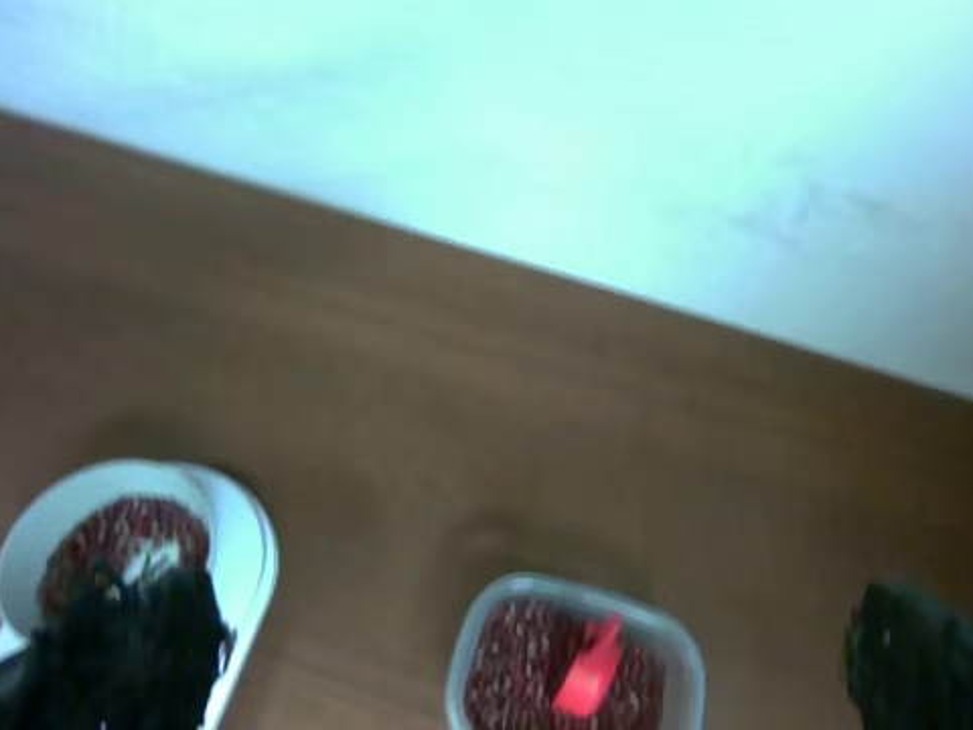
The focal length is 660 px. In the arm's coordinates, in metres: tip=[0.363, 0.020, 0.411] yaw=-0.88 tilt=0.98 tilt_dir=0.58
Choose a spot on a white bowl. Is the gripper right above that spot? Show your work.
White bowl: at (106, 483)
Where the gripper would land: (448, 725)
Gap right in the picture ≈ -0.239 m
Gap up in the picture ≈ 0.134 m
Picture right, in the arm's axes = (cos(yaw), sin(yaw)) = (cos(-0.88), sin(-0.88)) = (0.637, -0.771)
Picture up, in the arm's axes = (-sin(yaw), cos(yaw)) = (0.771, 0.637)
Move = gap right × picture right + gap up × picture up = -0.239 × (0.637, -0.771) + 0.134 × (0.771, 0.637) = (-0.049, 0.270) m
Goal = tip + move = (0.363, 0.020) + (-0.049, 0.270) = (0.314, 0.290) m
Distance to move = √((-0.049)² + 0.270²) = 0.274 m
Lined up (within 0.02 m)? 0.274 ≥ 0.02, so no
